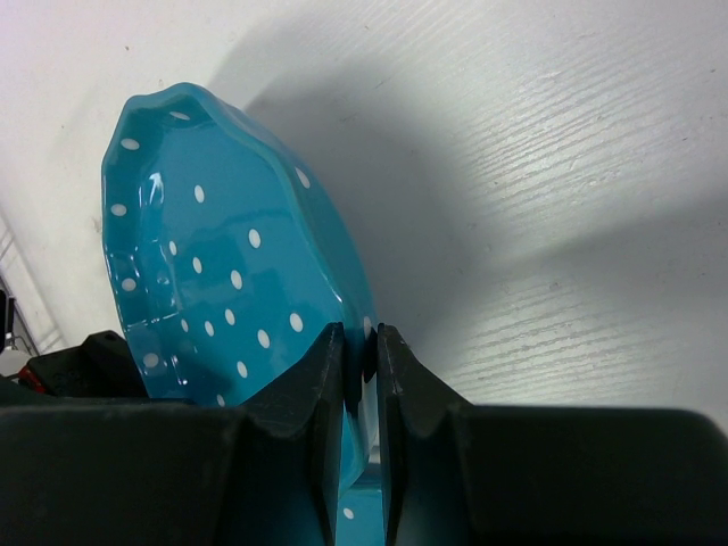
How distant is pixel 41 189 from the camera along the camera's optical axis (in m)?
0.384

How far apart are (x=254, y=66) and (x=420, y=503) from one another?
0.222 meters

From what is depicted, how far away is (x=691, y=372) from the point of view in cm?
15.4

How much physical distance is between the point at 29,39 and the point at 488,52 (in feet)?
1.150

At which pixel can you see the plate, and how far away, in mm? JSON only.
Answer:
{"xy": [215, 273], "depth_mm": 215}

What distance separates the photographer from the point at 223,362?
0.236 metres

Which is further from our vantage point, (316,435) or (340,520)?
(340,520)

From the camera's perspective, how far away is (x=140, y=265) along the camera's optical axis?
0.254 meters

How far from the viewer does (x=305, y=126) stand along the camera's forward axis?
21.6 cm

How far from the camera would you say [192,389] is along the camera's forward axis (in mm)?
262

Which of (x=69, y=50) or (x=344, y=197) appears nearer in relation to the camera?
(x=344, y=197)

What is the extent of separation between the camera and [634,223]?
152 mm

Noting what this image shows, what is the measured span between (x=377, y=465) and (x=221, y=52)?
0.774 feet

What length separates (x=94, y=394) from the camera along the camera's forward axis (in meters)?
0.268

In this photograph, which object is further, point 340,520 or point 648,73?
point 340,520

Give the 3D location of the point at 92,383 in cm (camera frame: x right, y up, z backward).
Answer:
(-16.4, -6.9, -27.2)

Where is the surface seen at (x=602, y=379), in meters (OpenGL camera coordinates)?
(0.093, -0.042, -0.171)

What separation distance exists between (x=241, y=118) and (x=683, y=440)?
150 millimetres
